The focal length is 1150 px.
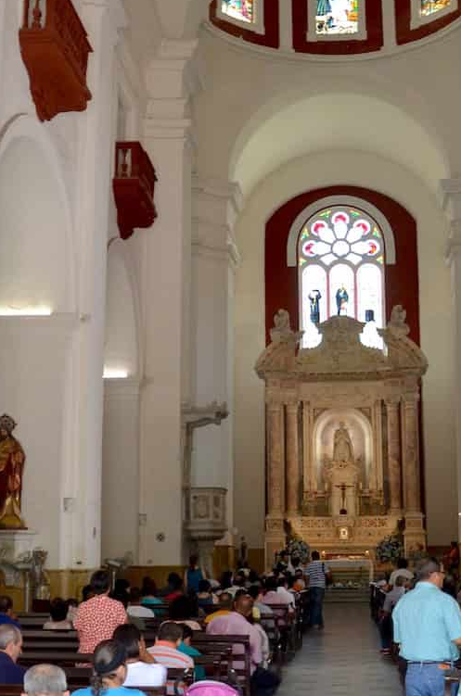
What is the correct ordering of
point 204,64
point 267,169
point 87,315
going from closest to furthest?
point 87,315, point 204,64, point 267,169

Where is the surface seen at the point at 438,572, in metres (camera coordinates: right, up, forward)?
(1.22, -1.32, 6.67)

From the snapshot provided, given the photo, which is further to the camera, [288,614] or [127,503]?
[127,503]

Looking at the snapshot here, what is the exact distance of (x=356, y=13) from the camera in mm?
24865

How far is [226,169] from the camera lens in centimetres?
2382

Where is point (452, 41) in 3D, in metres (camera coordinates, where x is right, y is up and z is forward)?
(4.52, 6.26, 23.34)

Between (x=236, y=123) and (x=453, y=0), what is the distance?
5.03 metres

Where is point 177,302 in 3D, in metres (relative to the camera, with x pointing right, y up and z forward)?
(-0.81, 0.70, 17.75)

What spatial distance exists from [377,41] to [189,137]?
7.12 m

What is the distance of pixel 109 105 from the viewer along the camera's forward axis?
1432cm

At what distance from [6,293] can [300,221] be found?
18.1 meters

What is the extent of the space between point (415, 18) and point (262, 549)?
12736 millimetres

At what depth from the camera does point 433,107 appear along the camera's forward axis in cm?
2385

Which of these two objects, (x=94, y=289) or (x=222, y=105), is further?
(x=222, y=105)

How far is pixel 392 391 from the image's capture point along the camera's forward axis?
92.8 feet

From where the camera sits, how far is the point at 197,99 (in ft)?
75.6

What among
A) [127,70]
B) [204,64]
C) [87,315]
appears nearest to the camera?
[87,315]

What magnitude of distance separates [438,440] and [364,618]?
876cm

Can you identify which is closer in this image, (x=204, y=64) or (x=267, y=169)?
(x=204, y=64)

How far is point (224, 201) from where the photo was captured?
79.0 ft

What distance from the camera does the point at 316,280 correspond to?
30197 millimetres

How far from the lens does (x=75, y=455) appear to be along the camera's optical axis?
1268 cm

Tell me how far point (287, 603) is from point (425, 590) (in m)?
7.16
